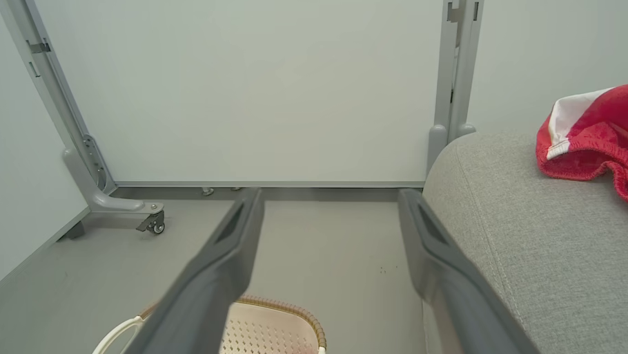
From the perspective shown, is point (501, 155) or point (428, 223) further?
point (501, 155)

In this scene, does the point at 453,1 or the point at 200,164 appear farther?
the point at 200,164

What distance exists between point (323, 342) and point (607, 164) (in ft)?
1.237

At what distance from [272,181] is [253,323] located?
478 millimetres

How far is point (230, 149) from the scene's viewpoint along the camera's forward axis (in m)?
0.929

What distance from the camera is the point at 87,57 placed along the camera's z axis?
0.850 m

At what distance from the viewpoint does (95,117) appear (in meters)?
0.941

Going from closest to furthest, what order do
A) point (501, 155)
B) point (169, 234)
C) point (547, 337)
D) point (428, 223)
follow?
point (428, 223) < point (547, 337) < point (501, 155) < point (169, 234)

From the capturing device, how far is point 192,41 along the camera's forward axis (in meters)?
0.791

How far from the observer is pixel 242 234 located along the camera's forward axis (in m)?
0.090

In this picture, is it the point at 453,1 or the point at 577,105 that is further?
the point at 453,1

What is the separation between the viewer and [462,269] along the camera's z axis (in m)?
0.077

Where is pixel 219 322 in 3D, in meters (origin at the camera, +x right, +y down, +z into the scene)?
(-0.021, 0.032, 0.075)

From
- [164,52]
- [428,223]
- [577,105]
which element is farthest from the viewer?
[164,52]

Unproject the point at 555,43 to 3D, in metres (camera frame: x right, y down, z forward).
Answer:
(0.498, -0.274, 0.671)

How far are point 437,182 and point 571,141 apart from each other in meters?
0.181

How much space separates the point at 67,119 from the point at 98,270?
412 mm

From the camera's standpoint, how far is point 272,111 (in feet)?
2.794

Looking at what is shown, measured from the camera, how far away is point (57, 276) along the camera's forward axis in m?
0.831

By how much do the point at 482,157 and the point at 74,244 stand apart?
1042 millimetres

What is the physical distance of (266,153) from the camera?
3.006ft

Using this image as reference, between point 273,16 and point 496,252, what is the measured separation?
2.136 ft

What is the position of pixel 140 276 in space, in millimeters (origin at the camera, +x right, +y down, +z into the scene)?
(-412, 236, 806)
